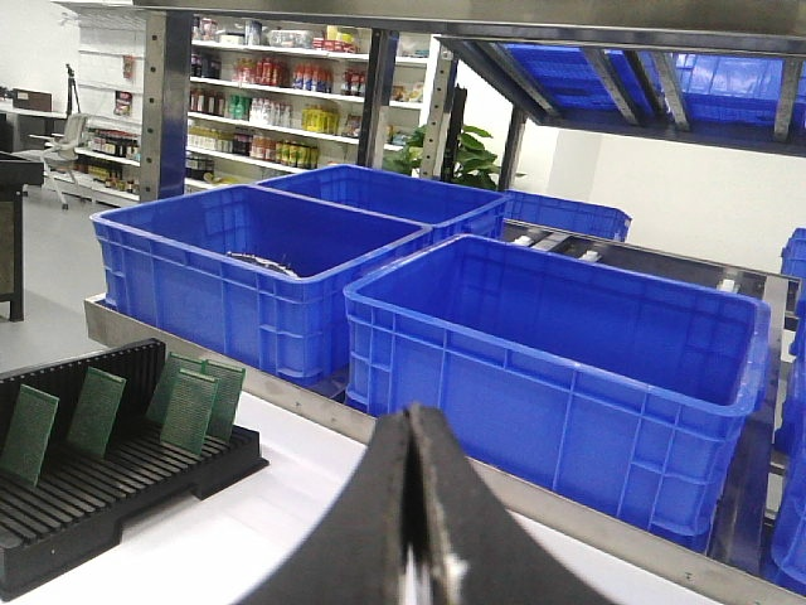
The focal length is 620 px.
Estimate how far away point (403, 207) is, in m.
1.346
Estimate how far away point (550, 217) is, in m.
2.233
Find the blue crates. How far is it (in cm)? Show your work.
Location: (554, 366)
Edges: (348, 286), (742, 431)
Span in the image = sqrt((742 - 348)^2 + (431 - 286)^2) = 420 px
Actual span: about 42.2 cm
Depth = focal length * actual span / span in the image = 620 * 42.2 / 420 = 62.3 cm
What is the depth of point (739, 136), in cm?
212.5
